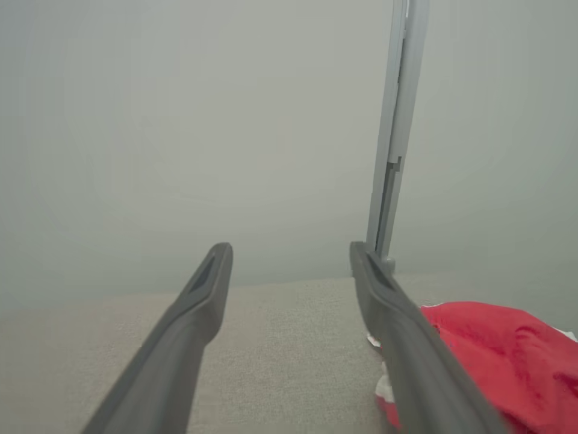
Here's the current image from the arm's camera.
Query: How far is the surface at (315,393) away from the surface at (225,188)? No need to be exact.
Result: Estimated: 47 cm.
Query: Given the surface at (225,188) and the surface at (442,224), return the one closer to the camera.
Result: The surface at (225,188), it seems.
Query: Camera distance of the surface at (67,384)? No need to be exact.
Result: Looks like 26 cm.
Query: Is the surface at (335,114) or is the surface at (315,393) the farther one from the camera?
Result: The surface at (335,114) sits farther back.
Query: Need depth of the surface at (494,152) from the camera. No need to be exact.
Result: Estimated at 71 cm.
